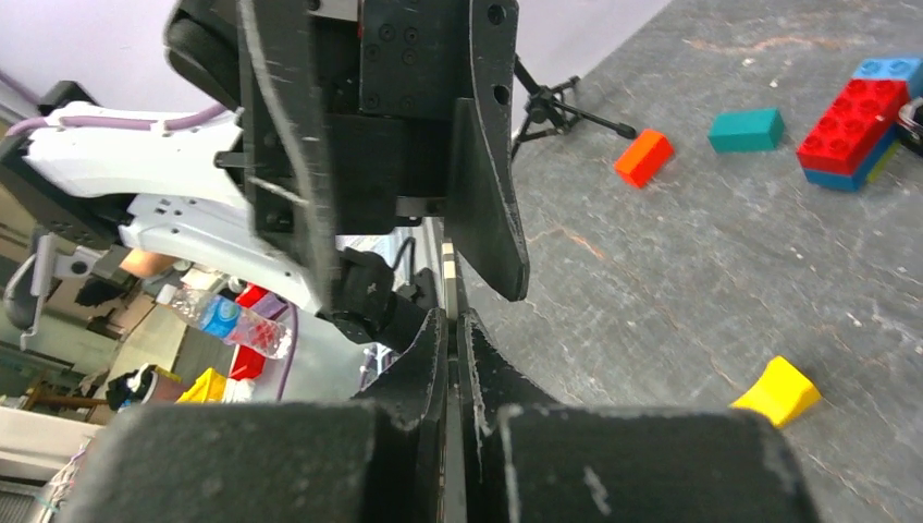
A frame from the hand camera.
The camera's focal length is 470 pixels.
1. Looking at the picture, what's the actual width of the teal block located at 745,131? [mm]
33 mm.
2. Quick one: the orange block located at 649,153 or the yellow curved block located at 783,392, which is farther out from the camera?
The orange block.
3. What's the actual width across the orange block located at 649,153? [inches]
1.4 in.
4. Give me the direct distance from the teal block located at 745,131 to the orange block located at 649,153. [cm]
8.5 cm.
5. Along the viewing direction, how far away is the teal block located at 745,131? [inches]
15.5 in.
